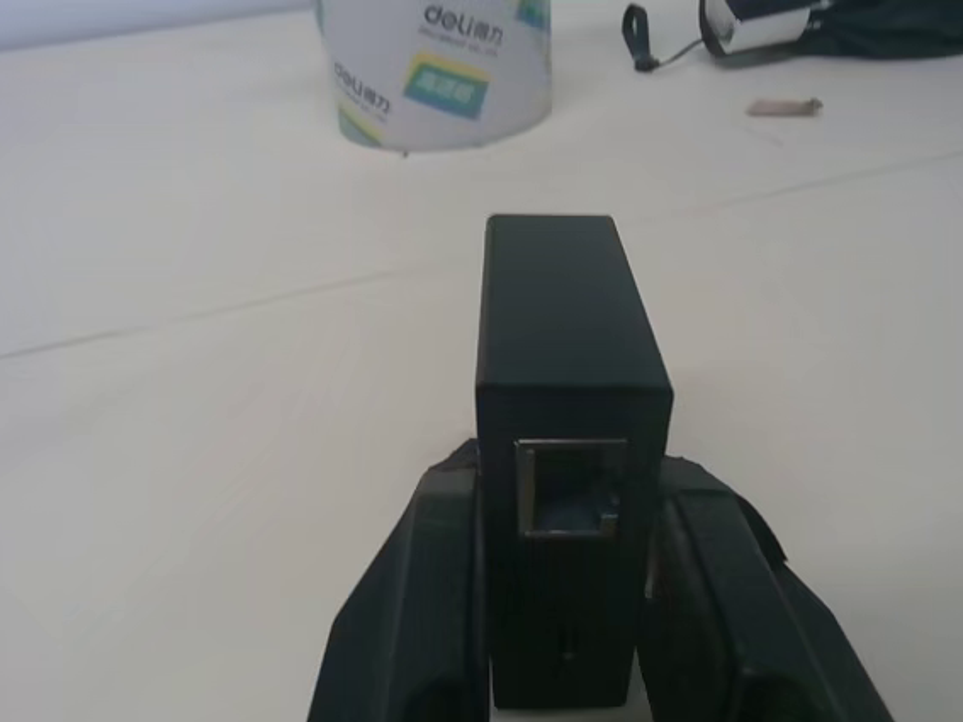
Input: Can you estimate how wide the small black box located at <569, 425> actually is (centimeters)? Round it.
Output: Just about 2 cm.
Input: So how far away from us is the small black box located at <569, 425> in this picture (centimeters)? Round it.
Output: About 7 cm from the camera.
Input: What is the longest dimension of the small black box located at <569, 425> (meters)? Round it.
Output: It measures roughly 0.07 m.
